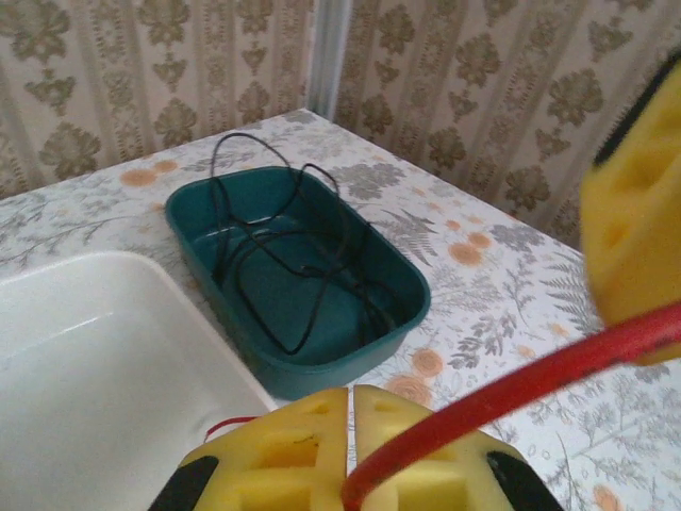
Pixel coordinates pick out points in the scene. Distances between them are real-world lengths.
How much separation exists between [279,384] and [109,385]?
129mm

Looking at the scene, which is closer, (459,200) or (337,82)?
(459,200)

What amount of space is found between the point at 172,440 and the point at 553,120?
1.871ft

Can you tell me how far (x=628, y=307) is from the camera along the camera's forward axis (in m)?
0.063

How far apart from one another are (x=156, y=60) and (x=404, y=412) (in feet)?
1.853

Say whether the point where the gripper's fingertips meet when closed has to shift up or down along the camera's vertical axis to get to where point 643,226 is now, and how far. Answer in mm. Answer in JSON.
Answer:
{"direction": "up", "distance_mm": 39}

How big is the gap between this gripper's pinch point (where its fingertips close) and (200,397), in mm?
250

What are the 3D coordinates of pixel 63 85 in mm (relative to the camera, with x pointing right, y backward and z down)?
(-304, -444, -184)

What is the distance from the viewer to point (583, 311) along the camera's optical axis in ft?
1.510

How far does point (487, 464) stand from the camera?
60 millimetres

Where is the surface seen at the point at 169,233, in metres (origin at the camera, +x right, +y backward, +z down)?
(-0.187, -0.442, -0.024)

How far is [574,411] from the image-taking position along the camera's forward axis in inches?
14.14

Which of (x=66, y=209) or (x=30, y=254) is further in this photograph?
(x=66, y=209)

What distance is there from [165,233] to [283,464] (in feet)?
1.358

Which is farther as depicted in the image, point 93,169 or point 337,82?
point 337,82

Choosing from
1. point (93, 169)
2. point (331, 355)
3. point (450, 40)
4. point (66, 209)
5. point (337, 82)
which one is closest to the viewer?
point (331, 355)

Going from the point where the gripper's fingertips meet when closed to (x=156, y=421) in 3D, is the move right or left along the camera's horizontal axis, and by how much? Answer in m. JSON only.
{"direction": "left", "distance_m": 0.135}

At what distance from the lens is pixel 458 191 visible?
2.009 ft

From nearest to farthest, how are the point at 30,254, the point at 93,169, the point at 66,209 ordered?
the point at 30,254
the point at 66,209
the point at 93,169

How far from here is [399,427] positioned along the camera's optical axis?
71 millimetres

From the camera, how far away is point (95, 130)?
49.4cm

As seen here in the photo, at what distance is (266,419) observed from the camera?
0.248 ft

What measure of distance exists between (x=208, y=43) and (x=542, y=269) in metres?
0.522

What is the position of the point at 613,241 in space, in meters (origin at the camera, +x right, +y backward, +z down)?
(0.045, -0.068, -0.002)

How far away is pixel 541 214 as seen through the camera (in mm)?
617

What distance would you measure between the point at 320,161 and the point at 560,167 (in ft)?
1.105

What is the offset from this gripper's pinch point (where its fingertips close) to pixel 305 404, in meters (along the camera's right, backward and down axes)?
(-0.009, 0.012, -0.005)
